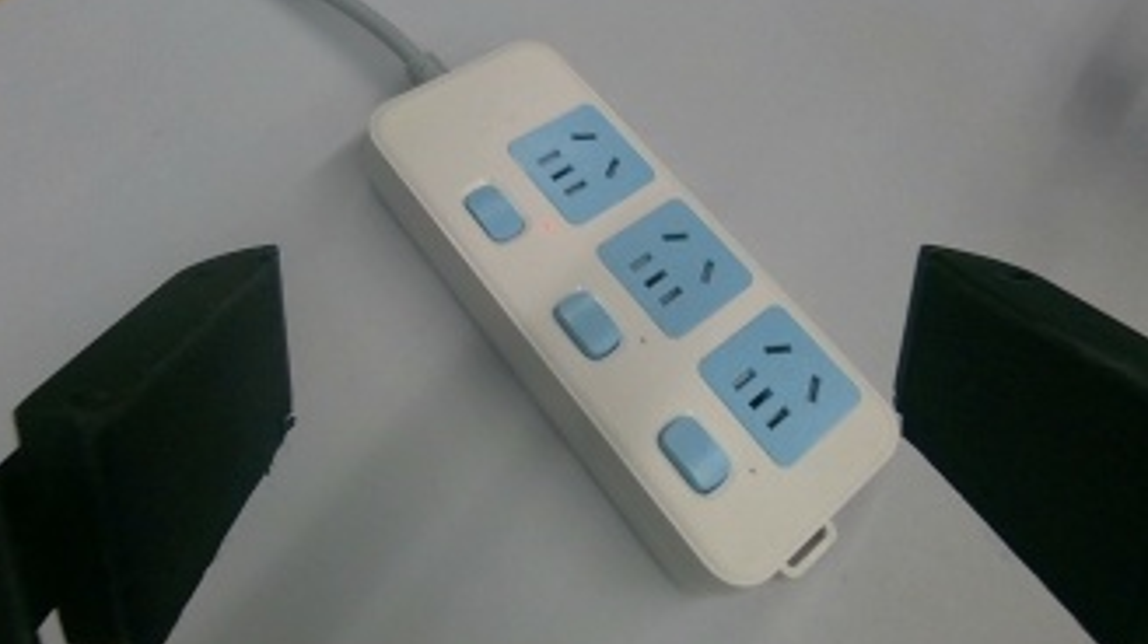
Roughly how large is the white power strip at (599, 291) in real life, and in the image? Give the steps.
Actual span ~ 17.6 cm
Opposite edges: (416, 90), (828, 543)
Apparent span = sqrt((828 - 416)**2 + (543 - 90)**2) = 612 px
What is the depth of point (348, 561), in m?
0.193
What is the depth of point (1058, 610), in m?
0.212
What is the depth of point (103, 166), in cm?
24.0
